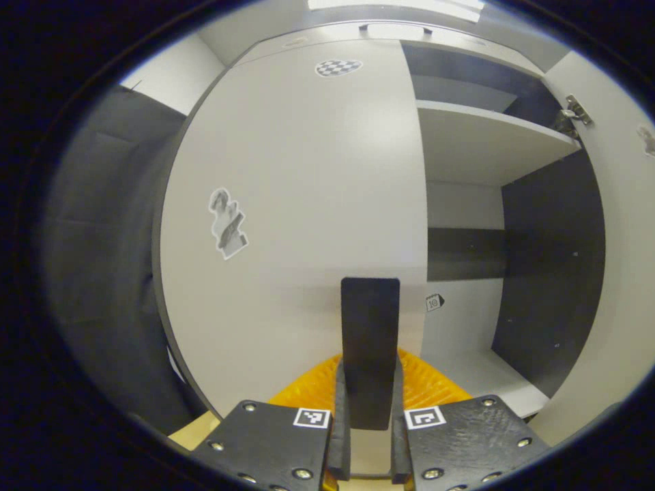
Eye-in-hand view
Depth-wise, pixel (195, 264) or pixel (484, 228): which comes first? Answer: pixel (195, 264)
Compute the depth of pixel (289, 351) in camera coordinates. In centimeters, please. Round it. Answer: 15
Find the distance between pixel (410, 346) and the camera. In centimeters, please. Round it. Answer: 13
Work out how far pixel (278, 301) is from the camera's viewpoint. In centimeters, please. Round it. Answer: 15
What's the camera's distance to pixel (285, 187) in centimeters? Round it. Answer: 16
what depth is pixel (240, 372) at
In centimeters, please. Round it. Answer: 16
